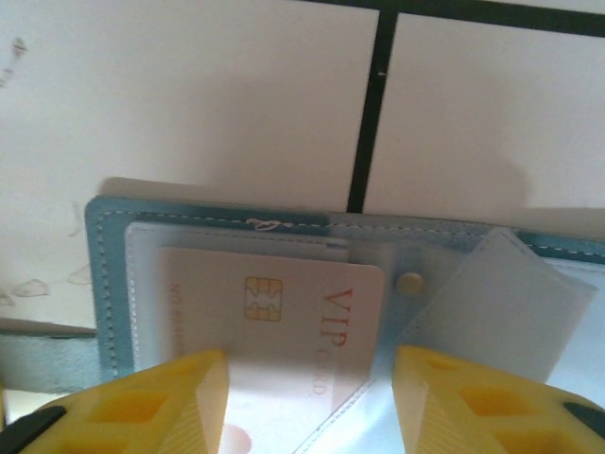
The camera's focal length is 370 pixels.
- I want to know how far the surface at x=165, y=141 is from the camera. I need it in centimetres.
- The surface at x=165, y=141 sits about 8.6 cm away.
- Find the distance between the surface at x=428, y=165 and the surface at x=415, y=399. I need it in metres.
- 0.051 m or so.
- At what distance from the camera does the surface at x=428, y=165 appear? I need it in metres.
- 0.084 m, roughly.
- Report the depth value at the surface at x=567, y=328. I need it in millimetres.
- I'd say 83 mm.
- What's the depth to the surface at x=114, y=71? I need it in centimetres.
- Around 8.2 cm.
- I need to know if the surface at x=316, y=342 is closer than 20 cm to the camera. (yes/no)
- Yes
